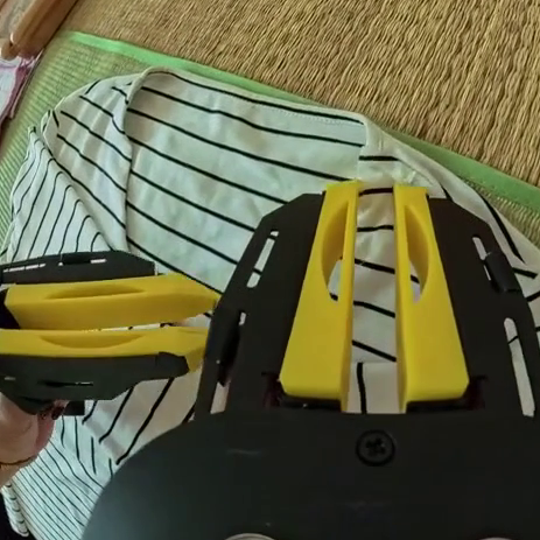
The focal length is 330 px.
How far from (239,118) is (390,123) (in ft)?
0.39

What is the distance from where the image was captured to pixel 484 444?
0.04 meters

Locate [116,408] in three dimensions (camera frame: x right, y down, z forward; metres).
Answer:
(-0.157, 0.138, 0.311)

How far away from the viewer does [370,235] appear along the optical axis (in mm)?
195

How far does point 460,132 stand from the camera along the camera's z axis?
7.10 inches

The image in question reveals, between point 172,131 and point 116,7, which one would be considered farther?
point 116,7

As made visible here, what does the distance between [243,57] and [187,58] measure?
70mm

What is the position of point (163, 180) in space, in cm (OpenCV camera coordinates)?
(-9.5, -7.2, 27.8)

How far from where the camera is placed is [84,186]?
12.81 inches

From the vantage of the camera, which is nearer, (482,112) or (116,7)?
(482,112)

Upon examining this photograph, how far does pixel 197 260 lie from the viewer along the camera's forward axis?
0.26m

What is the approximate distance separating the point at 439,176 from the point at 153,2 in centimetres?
40.9

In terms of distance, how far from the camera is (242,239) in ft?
0.80

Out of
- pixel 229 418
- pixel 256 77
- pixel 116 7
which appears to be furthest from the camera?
pixel 116 7

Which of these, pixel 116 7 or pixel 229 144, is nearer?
pixel 229 144

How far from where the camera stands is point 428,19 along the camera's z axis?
0.18m

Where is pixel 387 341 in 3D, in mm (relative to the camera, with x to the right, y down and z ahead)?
(71, 47, 198)

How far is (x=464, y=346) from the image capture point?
0.06 m

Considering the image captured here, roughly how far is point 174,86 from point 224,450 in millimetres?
308

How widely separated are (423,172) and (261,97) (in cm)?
14.3

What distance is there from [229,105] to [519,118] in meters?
0.23

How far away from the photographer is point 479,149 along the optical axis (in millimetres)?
175

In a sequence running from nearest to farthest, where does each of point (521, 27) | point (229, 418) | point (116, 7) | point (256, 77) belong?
point (229, 418) < point (521, 27) < point (256, 77) < point (116, 7)
